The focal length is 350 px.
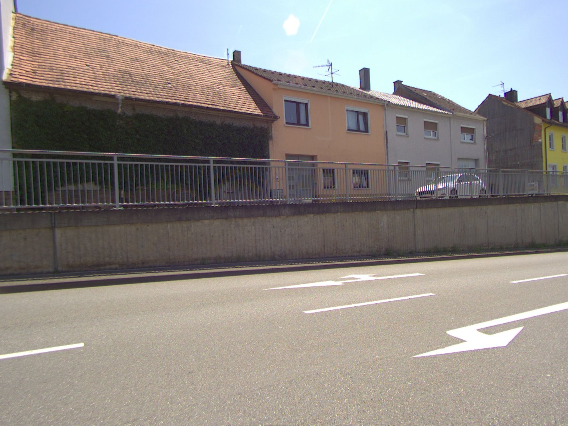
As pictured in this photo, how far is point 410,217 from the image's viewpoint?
1382 centimetres

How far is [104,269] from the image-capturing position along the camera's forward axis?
7890 mm

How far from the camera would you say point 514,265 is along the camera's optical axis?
36.1 ft

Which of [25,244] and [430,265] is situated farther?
[430,265]

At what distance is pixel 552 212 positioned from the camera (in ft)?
65.7

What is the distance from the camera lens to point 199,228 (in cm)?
933

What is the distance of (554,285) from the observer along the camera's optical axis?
26.0 feet

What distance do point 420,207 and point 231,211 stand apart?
26.9ft

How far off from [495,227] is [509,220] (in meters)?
1.41

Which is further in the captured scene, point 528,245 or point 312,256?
point 528,245

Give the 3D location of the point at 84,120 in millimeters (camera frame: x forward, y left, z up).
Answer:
(13391, 7755, 3453)

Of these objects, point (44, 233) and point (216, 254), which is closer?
point (44, 233)

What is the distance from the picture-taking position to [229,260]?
9.69m

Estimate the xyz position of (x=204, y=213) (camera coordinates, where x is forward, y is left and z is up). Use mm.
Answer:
(9310, 2139, -14)

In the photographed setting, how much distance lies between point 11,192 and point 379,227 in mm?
13324

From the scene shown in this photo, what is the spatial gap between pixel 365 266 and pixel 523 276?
387 centimetres

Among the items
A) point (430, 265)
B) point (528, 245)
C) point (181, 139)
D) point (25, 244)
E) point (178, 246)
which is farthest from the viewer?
point (528, 245)

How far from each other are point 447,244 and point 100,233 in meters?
13.3

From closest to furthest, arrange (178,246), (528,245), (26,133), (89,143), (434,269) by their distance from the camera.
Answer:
1. (178,246)
2. (434,269)
3. (26,133)
4. (89,143)
5. (528,245)

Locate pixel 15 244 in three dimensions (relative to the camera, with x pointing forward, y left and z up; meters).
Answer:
(7.20, 5.67, -0.64)

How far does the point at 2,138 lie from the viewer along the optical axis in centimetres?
1213

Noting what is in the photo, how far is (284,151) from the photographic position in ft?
63.0

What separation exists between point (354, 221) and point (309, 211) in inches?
80.6
